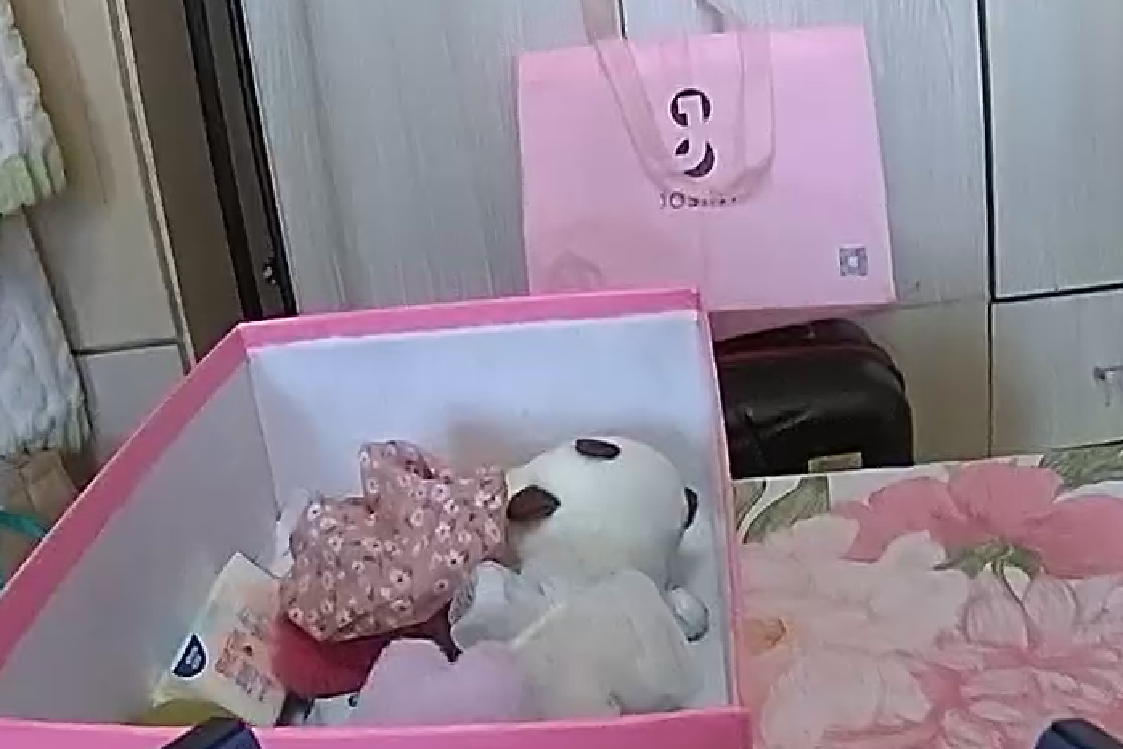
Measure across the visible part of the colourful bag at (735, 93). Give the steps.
Real span ≈ 31.0 cm
Edge pixels: (519, 105), (870, 86)
Span in pixels = sqrt((870 - 519)^2 + (105 - 86)^2) = 352 px
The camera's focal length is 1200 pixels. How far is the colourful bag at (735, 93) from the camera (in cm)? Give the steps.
Depth = focal length * real span / span in pixels = 1200 * 31.0 / 352 = 105.7 cm
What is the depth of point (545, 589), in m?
0.38
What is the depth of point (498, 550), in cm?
38.5
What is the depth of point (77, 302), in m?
1.25
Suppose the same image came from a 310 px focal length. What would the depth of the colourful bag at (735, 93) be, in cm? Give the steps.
Depth = focal length * real span / span in pixels = 310 * 31.0 / 352 = 27.3 cm
